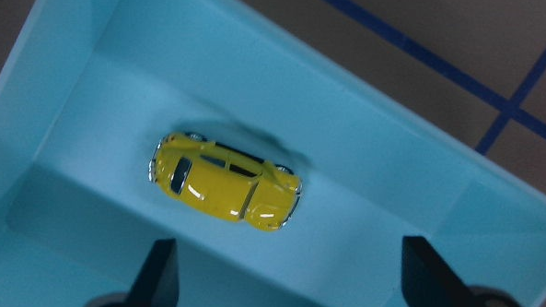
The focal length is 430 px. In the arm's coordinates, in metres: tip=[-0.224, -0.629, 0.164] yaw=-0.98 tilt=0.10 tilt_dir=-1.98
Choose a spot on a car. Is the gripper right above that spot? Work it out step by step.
Car: at (234, 185)
Going straight down, the gripper lands at: (260, 137)
Offset right in the image ≈ -0.021 m
Offset up in the image ≈ -0.024 m
Image right, in the arm's axes = (cos(yaw), sin(yaw)) = (cos(-0.98), sin(-0.98)) = (0.557, -0.830)
Image up, in the arm's axes = (-sin(yaw), cos(yaw)) = (0.830, 0.557)
Move = offset right * image right + offset up * image up = -0.021 * (0.557, -0.830) + (-0.024) * (0.830, 0.557) = (-0.032, 0.004) m
New position = tip + move = (-0.224, -0.629) + (-0.032, 0.004) = (-0.256, -0.625) m
Length of the move = sqrt((-0.032)^2 + 0.004^2) = 0.032 m
Lined up (within 0.02 m)? 0.032 >= 0.02, so no
